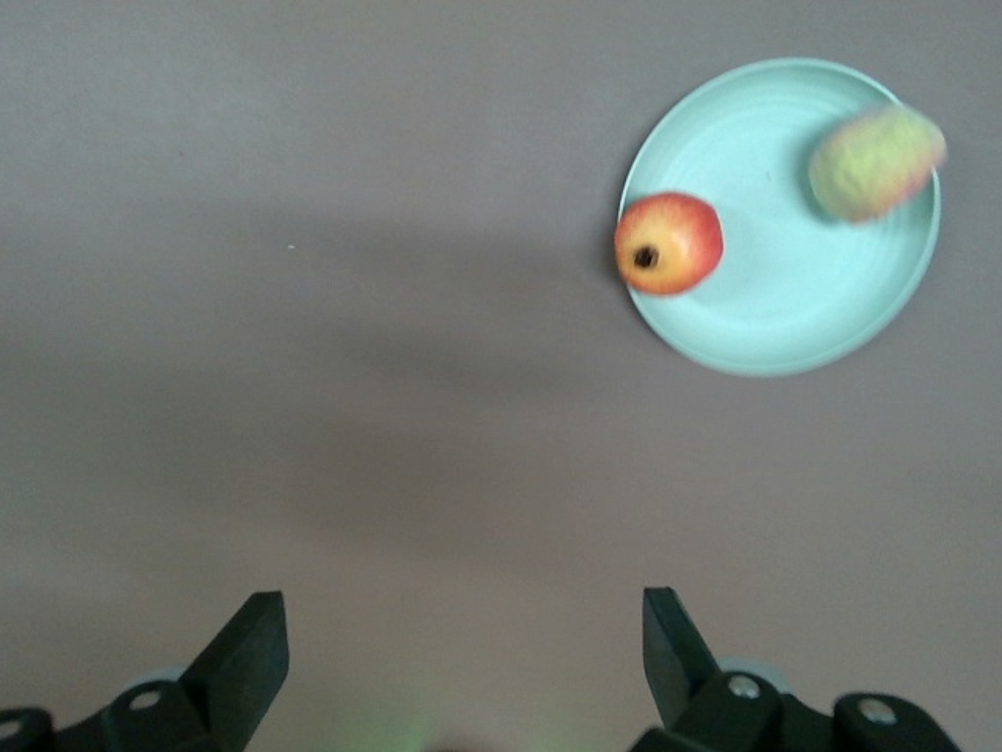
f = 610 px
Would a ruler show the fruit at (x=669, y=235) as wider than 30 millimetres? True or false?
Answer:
true
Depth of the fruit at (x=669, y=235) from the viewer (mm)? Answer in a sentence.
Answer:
The depth is 421 millimetres.
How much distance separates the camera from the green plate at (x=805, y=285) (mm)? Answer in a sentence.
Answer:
Its depth is about 471 millimetres.
